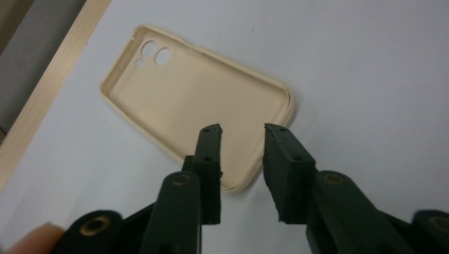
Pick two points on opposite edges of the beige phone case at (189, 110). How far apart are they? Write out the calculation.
True size ≈ 8.3 cm
Opposite edges: (166, 149), (223, 57)
Size in the image = √((223 − 166)² + (149 − 57)²) = 108 px
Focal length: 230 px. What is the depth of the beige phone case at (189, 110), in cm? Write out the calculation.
Distance from the camera = focal length × true size / size in the image = 230 × 8.3 / 108 = 17.7 cm
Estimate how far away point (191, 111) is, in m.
0.178
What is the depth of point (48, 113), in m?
0.257
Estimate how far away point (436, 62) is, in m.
0.125
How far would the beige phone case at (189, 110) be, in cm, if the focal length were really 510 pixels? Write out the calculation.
Distance from the camera = focal length × true size / size in the image = 510 × 8.3 / 108 = 39.2 cm
